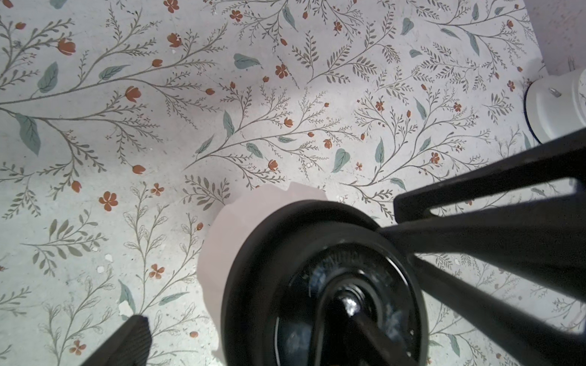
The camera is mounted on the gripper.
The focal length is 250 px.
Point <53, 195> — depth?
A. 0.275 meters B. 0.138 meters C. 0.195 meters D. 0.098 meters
C
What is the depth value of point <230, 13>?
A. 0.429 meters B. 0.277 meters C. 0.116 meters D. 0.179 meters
B
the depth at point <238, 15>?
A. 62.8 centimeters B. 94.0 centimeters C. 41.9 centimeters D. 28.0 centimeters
D
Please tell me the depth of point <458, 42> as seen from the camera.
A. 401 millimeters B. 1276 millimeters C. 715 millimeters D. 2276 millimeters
A
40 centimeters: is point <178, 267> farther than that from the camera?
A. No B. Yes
A
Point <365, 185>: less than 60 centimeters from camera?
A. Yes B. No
A
